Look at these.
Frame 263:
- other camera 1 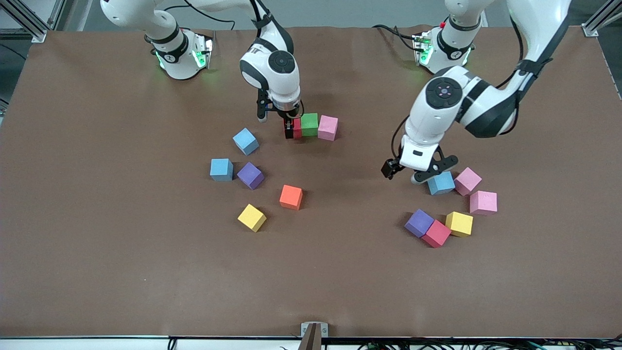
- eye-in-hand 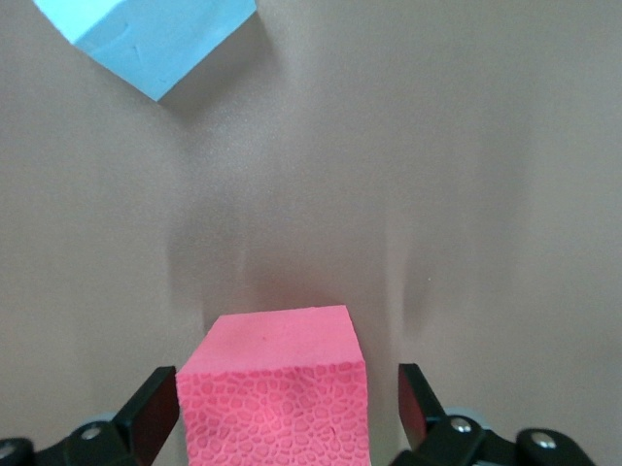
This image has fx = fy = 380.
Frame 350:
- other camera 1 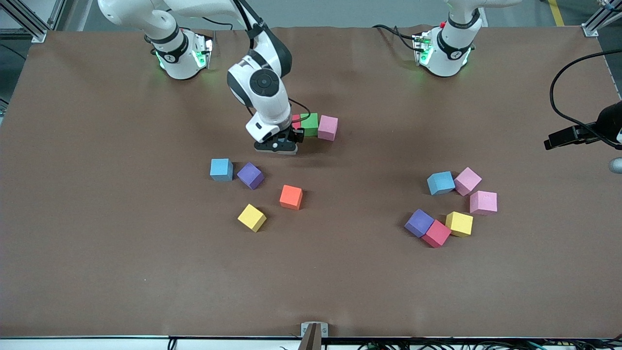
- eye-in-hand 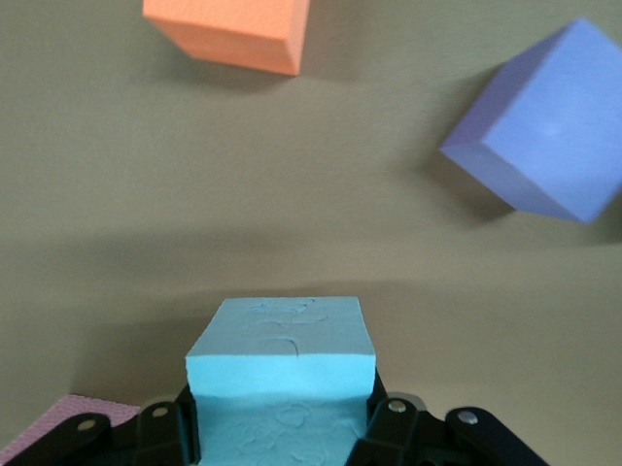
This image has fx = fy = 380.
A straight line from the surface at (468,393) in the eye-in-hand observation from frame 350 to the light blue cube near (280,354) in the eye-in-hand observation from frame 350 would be 7 inches long.
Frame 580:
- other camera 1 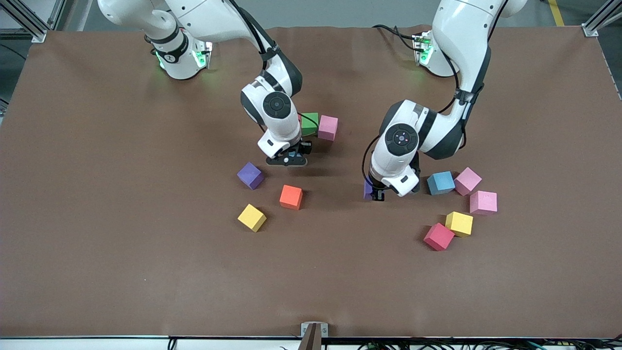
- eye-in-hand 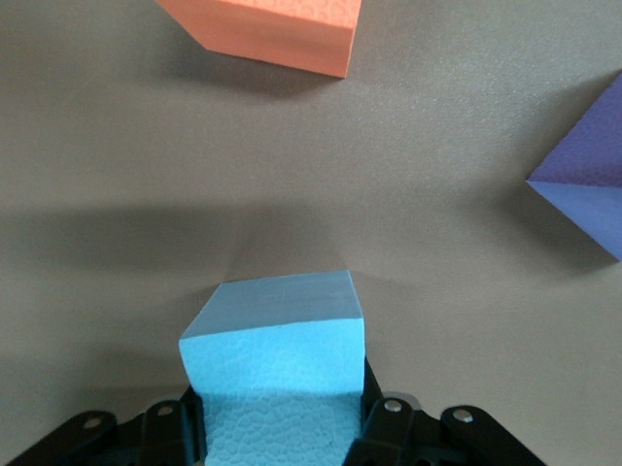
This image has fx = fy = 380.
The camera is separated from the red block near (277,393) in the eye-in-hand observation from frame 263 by 4 inches.
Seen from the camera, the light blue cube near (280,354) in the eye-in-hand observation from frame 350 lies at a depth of 5 inches.
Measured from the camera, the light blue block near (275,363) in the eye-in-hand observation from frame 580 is 5 inches away.
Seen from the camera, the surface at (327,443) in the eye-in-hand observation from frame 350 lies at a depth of 5 inches.
